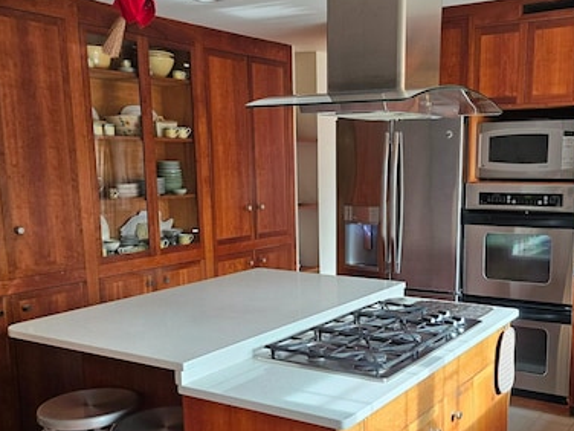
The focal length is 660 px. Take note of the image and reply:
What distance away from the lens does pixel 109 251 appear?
396 centimetres

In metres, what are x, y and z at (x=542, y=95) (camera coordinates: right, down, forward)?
(1.43, -0.67, 3.64)

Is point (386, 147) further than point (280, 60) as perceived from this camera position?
No

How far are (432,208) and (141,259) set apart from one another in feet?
5.88

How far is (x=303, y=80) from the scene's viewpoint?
6.13m

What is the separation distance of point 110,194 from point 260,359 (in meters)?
2.09

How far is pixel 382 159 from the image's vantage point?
13.5ft

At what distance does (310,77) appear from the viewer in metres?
6.08

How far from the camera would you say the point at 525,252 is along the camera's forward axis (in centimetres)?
374

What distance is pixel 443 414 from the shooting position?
2.30 meters

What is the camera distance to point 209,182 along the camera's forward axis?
449 cm

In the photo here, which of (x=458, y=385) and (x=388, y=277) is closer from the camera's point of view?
(x=458, y=385)

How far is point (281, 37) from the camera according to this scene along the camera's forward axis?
4820mm

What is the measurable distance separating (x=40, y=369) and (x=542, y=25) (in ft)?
10.7

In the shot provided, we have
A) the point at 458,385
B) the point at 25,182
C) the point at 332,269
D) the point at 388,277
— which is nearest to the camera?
the point at 458,385

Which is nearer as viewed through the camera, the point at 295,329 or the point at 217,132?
the point at 295,329

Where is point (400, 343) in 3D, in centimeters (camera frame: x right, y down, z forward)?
(40, 45, 231)

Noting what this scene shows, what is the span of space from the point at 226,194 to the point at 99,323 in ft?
7.07

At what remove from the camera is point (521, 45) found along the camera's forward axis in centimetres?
369

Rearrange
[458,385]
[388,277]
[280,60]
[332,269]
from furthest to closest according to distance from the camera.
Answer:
[332,269] > [280,60] > [388,277] > [458,385]

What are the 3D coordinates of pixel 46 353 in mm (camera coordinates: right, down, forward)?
(-1255, 733, 3607)

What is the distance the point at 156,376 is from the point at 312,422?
103cm

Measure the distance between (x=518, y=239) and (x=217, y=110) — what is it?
2121 mm
